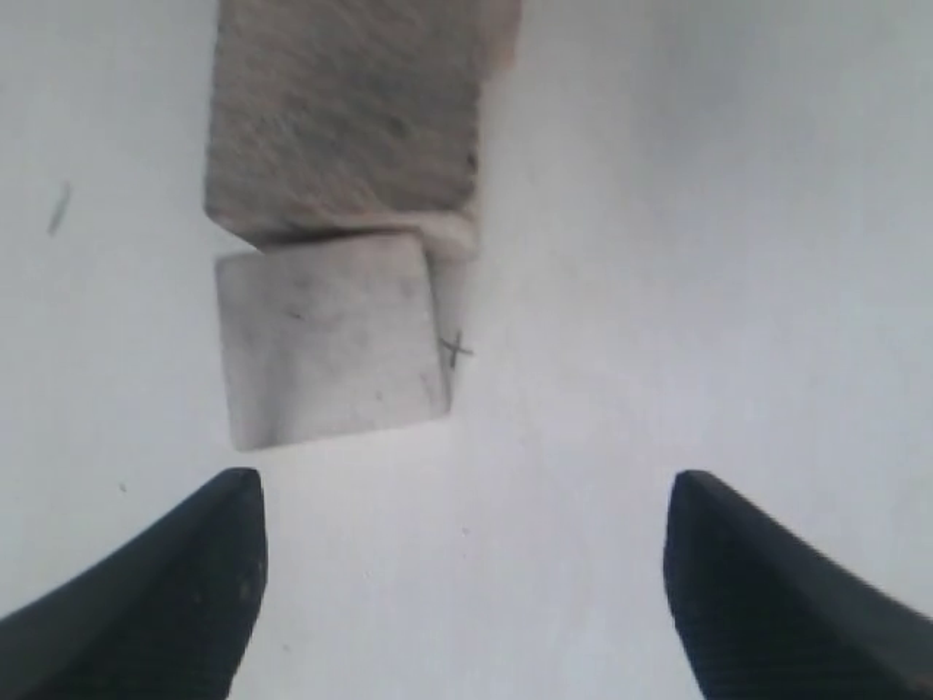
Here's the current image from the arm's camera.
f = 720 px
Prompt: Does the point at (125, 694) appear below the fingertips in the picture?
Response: Yes

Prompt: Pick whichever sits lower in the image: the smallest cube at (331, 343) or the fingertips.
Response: The fingertips

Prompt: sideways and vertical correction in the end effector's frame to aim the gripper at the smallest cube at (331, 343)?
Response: 2.4 cm to the left, then 2.1 cm up

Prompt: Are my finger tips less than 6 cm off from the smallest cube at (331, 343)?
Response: Yes

